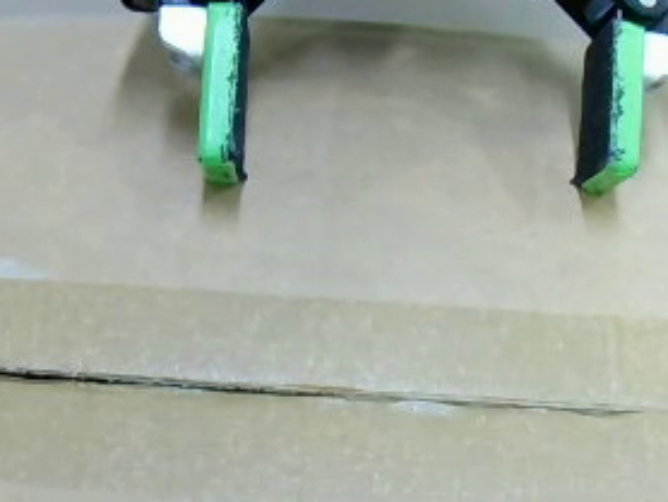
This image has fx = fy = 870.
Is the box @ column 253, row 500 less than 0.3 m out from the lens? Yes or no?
Yes
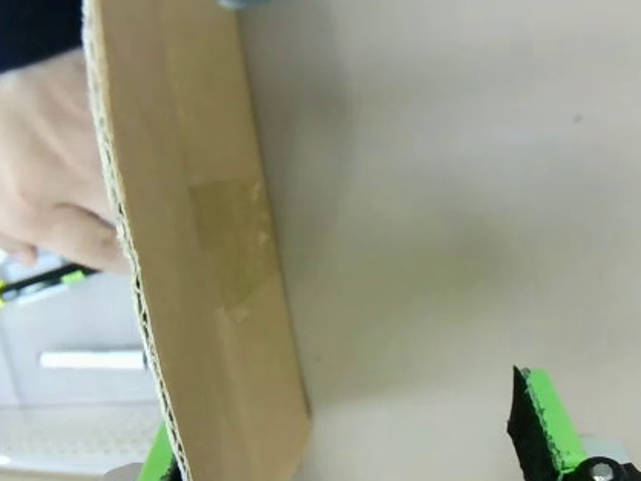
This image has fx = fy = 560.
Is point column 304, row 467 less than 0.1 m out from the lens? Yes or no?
No
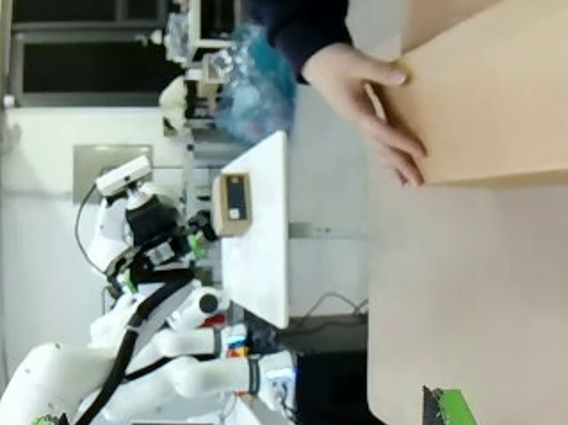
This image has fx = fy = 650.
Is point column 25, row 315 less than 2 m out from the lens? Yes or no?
No
